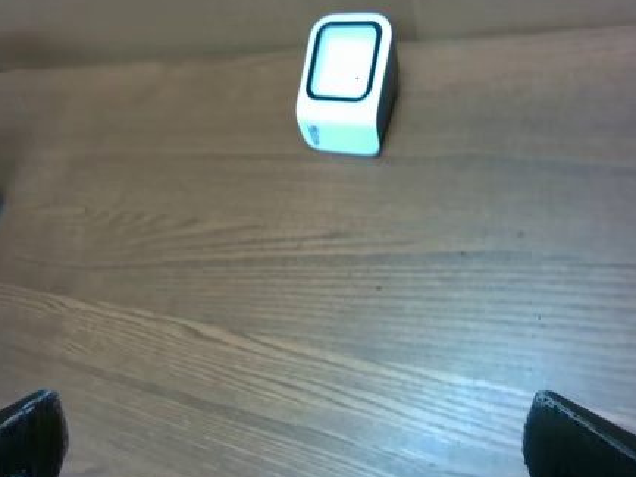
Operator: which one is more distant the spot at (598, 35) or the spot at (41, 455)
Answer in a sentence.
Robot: That's the spot at (598, 35).
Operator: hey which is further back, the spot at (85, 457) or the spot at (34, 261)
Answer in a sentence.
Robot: I'd go with the spot at (34, 261).
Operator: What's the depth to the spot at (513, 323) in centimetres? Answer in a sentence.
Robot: It's about 41.3 cm away.
